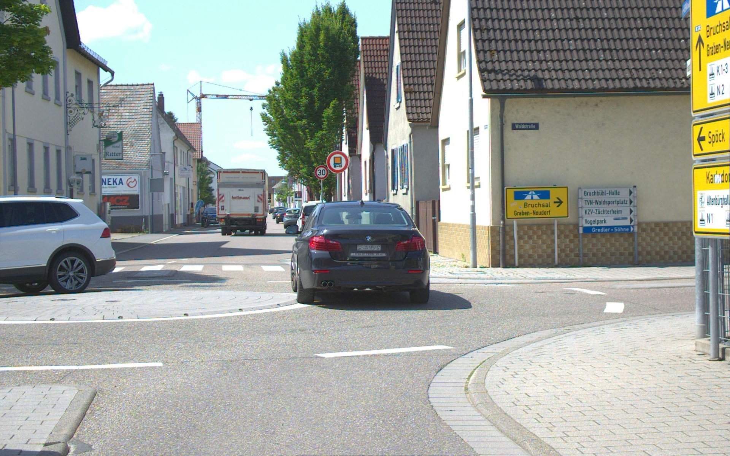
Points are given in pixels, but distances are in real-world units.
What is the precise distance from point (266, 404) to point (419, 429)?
1.49 meters

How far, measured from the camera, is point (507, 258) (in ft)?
92.8

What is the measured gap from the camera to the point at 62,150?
48133 mm

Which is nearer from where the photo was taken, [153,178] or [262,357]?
[262,357]

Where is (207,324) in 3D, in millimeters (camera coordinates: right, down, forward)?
(-1878, 1216, 15771)

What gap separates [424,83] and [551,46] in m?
14.1

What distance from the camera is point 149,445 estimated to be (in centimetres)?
805

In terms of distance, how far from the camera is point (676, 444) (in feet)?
26.3

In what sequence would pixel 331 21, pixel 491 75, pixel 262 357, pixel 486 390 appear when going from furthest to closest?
pixel 331 21 → pixel 491 75 → pixel 262 357 → pixel 486 390

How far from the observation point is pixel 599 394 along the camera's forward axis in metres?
10.1

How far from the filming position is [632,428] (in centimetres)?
862

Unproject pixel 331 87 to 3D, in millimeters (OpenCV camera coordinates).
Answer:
(-1315, -5669, 54498)

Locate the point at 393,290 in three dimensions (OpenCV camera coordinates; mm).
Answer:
(414, 884, 17394)

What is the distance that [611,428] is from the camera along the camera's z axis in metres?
8.57

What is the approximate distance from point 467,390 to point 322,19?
4651cm

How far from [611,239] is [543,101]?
335cm

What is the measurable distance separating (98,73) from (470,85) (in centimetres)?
2769

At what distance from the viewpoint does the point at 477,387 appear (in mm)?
10851

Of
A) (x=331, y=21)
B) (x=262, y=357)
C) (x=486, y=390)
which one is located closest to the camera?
(x=486, y=390)

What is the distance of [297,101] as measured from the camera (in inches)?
2213

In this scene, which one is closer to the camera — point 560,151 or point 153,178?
point 560,151

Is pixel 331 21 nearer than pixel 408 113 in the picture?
No

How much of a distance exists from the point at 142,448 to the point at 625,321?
929 cm
